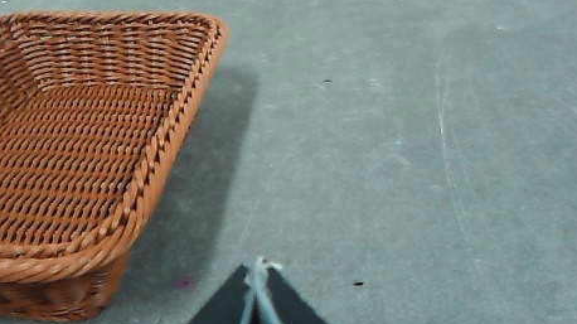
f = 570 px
Query: Estimate the left/right move needed to align the gripper with the wicker basket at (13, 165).
A: left by 16.0 centimetres
B: right by 16.0 centimetres
Result: A
Query: Along the approach direction, how far must the gripper still advance to reach the wicker basket?
A: 23.0 centimetres
B: 32.6 centimetres
Result: A
